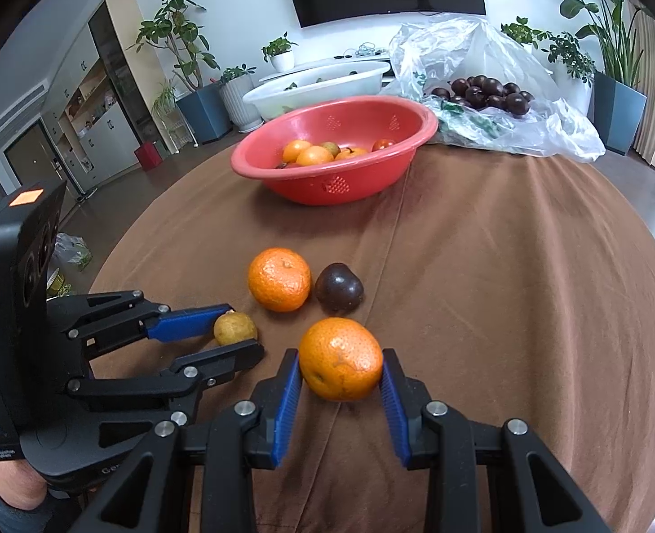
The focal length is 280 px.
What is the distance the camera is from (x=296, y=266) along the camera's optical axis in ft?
0.52

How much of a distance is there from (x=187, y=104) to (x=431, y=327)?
2675 mm

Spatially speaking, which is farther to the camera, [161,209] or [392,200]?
[161,209]

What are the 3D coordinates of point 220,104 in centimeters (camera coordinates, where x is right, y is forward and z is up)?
(-96.8, 204.2, 147.2)

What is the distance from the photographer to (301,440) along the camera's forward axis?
117mm

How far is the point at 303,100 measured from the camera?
1.005 feet

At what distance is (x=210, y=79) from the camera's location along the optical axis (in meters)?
1.83

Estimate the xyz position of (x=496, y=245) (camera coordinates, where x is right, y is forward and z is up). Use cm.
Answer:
(11.8, 16.8, 1.7)

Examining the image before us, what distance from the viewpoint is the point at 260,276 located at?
15.5 cm

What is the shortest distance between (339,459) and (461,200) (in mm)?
207

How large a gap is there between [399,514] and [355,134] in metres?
0.35

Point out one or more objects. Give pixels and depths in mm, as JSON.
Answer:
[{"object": "yellow-green fruit", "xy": [235, 329], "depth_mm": 148}]

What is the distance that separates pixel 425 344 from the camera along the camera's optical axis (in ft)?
0.45

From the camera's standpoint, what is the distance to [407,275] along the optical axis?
17.1 centimetres

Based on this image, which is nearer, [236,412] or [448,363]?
[236,412]

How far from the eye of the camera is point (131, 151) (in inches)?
103.68

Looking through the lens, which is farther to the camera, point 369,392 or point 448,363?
point 448,363

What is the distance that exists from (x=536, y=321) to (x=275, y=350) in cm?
15.5
